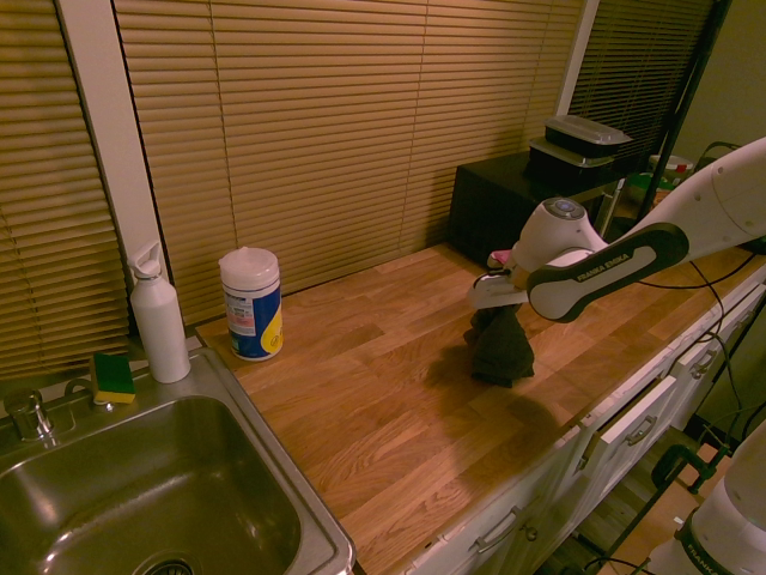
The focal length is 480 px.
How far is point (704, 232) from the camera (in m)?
0.590
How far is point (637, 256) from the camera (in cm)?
63.2
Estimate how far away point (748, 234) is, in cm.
57.6
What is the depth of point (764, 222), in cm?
55.4
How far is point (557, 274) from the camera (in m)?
0.727
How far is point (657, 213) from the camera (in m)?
0.621
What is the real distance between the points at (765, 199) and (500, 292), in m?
0.449
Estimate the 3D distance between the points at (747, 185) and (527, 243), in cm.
33.3
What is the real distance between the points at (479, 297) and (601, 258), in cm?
28.1
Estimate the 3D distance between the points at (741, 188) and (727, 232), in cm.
5.7
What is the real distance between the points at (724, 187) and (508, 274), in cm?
38.5
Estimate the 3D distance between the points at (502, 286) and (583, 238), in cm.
17.9
